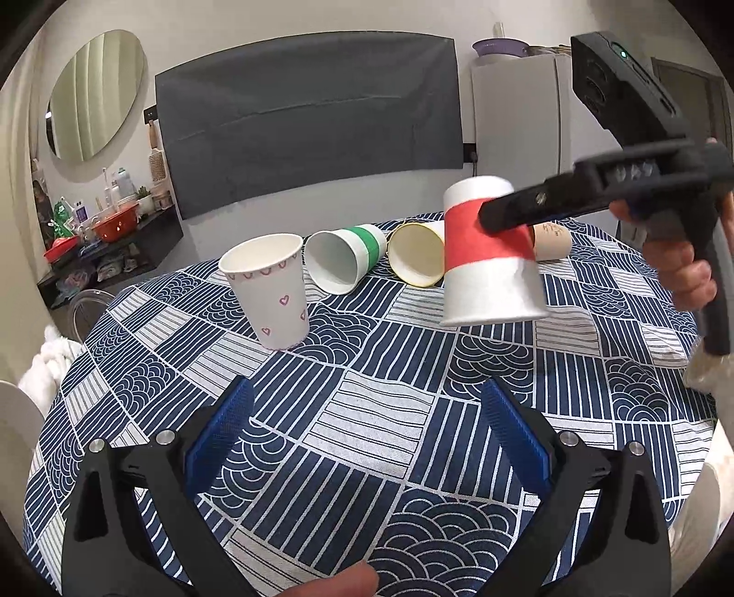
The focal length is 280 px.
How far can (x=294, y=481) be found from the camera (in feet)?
0.473

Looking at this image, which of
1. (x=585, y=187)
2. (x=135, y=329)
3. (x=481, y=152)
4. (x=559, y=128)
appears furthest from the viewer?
(x=481, y=152)

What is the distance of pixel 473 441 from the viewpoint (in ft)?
0.516

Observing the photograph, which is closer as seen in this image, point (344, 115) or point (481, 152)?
point (344, 115)

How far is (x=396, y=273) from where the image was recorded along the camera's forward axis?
330 mm

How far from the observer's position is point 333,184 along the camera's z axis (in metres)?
0.970

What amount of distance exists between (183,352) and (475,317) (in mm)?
279

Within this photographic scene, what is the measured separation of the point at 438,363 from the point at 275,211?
0.920m

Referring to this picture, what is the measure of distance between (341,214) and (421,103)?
0.547 metres

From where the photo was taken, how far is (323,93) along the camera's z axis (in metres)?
0.780

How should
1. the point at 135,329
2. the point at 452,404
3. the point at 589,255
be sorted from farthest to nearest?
1. the point at 589,255
2. the point at 135,329
3. the point at 452,404

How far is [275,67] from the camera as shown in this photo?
0.684 m

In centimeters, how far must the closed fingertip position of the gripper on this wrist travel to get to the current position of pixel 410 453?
7.2

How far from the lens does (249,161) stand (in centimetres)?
84.1

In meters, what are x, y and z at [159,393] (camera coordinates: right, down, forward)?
(-0.194, 0.089, 0.203)

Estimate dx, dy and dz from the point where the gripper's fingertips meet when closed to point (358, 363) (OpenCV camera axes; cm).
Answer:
(-0.6, 1.8, 9.8)

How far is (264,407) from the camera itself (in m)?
0.195

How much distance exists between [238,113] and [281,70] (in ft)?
0.700

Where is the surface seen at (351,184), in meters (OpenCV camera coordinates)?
(-0.055, -0.425, 0.985)

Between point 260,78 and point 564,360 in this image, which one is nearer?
point 564,360

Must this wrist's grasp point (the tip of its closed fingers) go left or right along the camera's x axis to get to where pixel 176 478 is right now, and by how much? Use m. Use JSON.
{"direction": "left", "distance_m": 0.046}

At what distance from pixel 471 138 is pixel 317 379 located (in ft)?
3.893

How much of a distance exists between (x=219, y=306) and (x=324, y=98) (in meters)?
0.843

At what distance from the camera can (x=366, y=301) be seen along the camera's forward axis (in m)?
0.304

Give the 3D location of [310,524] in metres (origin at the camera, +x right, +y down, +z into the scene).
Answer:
(-0.031, 0.127, 0.120)

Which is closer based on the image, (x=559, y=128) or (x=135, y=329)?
(x=135, y=329)

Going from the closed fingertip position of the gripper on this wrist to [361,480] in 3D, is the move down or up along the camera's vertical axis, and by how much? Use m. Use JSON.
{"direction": "down", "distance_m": 0.073}
